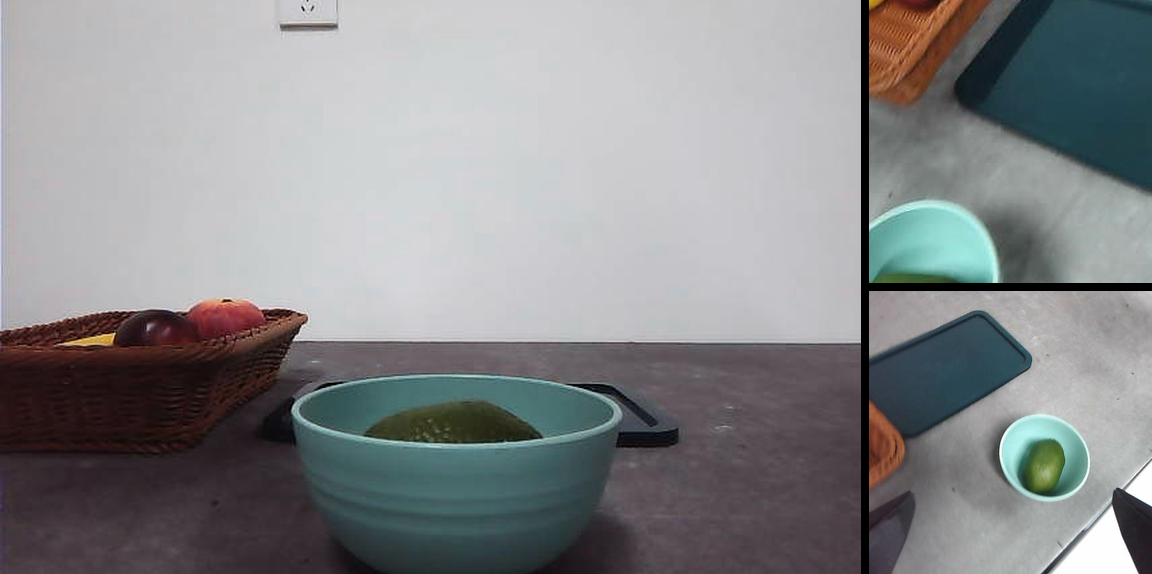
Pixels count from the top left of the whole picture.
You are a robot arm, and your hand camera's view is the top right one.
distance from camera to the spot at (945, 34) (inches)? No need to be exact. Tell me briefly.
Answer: About 20 in from the camera.
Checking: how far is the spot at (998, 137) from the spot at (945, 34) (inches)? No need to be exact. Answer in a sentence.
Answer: I get 4 in.
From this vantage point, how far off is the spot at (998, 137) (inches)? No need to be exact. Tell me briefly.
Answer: Depth: 18 in.
